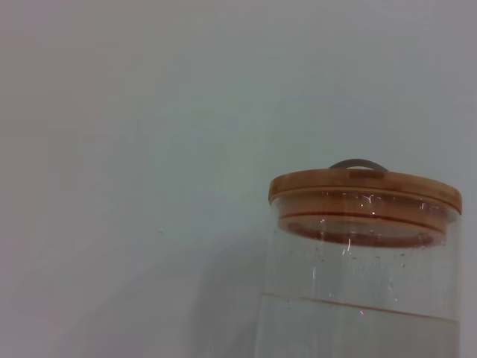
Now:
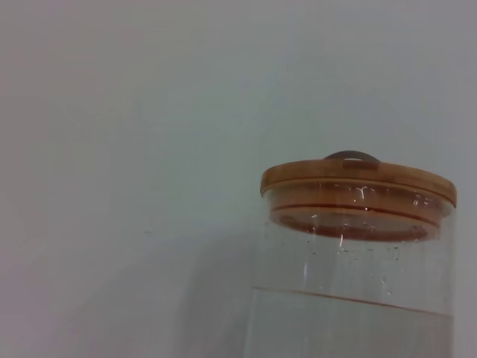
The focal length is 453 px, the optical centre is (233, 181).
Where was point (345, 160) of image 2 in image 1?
[352, 169]
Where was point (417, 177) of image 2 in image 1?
[422, 186]
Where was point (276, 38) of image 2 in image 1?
[282, 48]
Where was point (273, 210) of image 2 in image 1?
[282, 218]
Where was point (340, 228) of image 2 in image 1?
[348, 235]
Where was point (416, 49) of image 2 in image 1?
[419, 58]
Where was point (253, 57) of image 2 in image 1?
[259, 67]
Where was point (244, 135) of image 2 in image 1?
[251, 143]
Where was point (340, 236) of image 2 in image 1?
[348, 243]
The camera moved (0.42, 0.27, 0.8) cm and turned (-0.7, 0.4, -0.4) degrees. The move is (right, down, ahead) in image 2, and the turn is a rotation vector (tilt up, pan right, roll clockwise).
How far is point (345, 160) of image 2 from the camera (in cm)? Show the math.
Same point in image 1: (352, 169)
Lens distortion: small
Without the rotation = (352, 169) rotated by (0.7, -0.4, 0.4) degrees = (349, 164)
Parallax in x = 349 − 345 = 4 px, too small to triangulate
Depth by eye ≈ 30.5 cm
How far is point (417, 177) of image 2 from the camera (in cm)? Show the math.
Same point in image 1: (422, 186)
Lens distortion: small
Without the rotation = (422, 186) rotated by (0.7, -0.4, 0.4) degrees = (418, 182)
Parallax in y = 182 − 177 = 5 px, too small to triangulate
Depth by eye ≈ 30.0 cm
